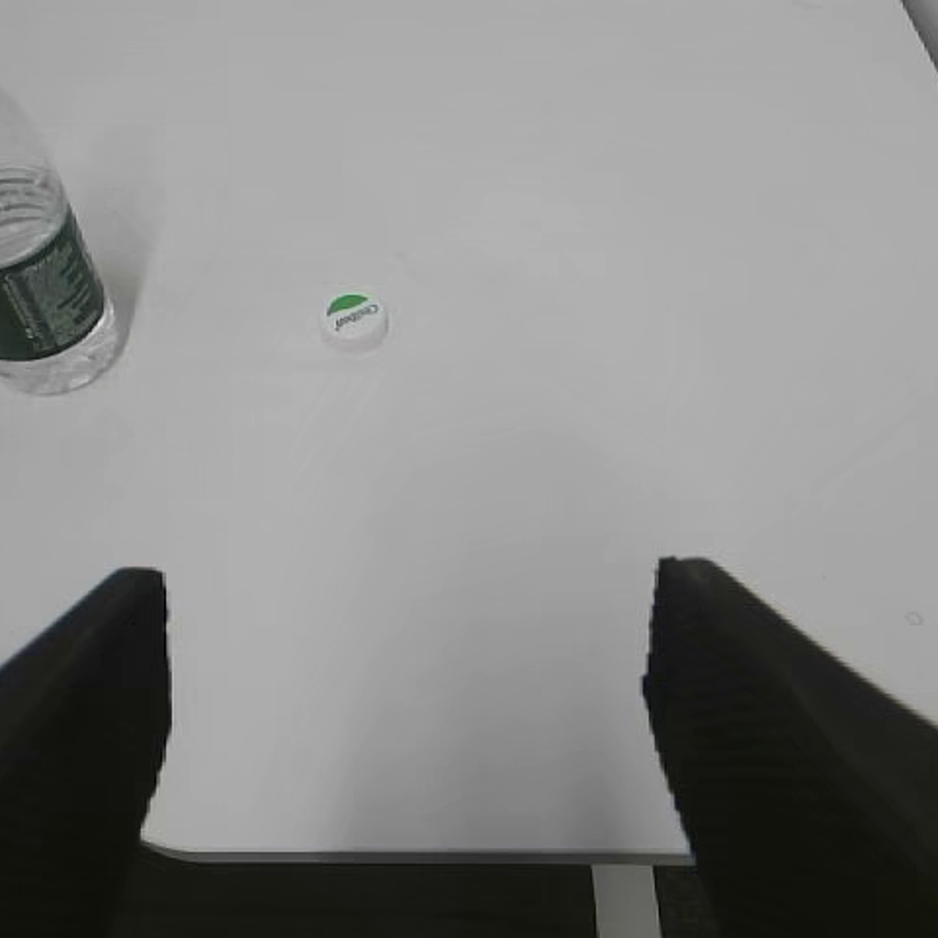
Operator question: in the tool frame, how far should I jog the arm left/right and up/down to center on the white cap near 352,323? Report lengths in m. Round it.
Left by 0.02m, then down by 0.06m.

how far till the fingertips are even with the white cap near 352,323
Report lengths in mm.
~314mm.

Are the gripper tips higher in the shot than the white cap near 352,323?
No.

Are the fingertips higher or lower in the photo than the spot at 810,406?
Lower.

